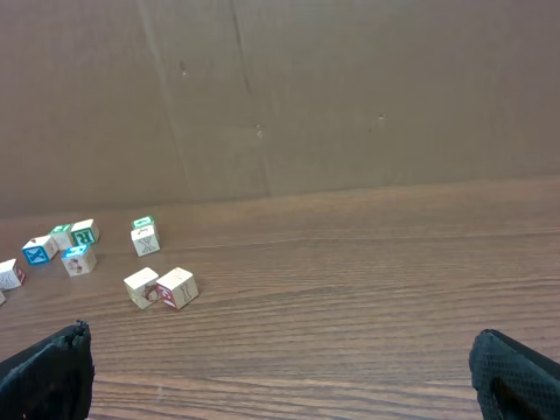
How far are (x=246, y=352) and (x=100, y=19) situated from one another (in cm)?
53.8

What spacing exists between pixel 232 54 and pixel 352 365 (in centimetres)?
45.4

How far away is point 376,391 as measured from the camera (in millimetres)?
285

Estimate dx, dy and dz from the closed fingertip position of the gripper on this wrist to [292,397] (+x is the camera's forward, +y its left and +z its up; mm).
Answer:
(199, -7, -111)

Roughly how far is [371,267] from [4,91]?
0.71 meters

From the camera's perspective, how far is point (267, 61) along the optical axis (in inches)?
21.70

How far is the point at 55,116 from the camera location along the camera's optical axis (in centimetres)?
68.1

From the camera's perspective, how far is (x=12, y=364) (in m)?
0.07

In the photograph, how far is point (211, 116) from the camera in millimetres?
611

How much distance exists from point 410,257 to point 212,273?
0.779ft

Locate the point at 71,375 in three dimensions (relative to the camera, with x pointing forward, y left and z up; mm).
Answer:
(85, 46, -37)

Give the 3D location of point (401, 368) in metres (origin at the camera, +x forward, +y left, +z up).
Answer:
(0.300, -0.098, -0.127)

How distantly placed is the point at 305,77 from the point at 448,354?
410mm

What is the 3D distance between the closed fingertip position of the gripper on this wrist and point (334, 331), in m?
0.27

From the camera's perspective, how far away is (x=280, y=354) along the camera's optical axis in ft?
1.10

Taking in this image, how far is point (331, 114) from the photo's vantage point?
0.57 m

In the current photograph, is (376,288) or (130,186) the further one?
(130,186)

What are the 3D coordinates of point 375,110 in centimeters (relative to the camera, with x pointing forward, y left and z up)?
(55.1, -14.0, 14.7)

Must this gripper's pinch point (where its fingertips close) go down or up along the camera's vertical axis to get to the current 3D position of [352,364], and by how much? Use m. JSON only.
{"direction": "down", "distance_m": 0.094}

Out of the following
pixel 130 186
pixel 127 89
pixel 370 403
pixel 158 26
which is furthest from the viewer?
pixel 130 186

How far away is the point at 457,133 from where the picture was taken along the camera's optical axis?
54.3 cm

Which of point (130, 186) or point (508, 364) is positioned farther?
point (130, 186)

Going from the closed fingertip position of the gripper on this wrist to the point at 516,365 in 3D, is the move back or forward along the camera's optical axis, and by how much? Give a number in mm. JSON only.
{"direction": "back", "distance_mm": 18}

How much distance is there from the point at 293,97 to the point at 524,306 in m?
0.40

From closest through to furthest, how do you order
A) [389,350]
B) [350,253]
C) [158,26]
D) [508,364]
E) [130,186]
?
[508,364] < [389,350] < [350,253] < [158,26] < [130,186]

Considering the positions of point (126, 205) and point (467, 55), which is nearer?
point (467, 55)

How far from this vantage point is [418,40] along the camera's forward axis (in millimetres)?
498
